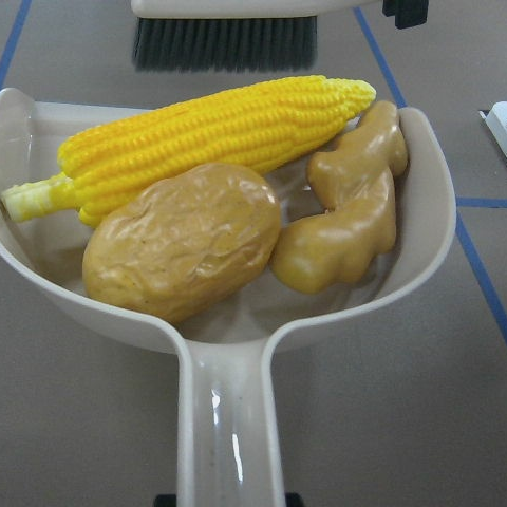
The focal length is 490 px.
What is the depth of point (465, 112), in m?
0.530
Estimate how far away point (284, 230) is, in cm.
22.5
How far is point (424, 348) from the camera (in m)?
0.342
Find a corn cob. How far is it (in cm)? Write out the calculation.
Position in the image: (261, 126)
Opposite edges: (4, 204), (374, 90)
Apparent size = √((374 - 4)² + (204 - 90)²) = 387 px
Real size ≈ 19.5 cm
Depth = focal length × real size / apparent size = 490 × 19.5 / 387 = 24.7 cm
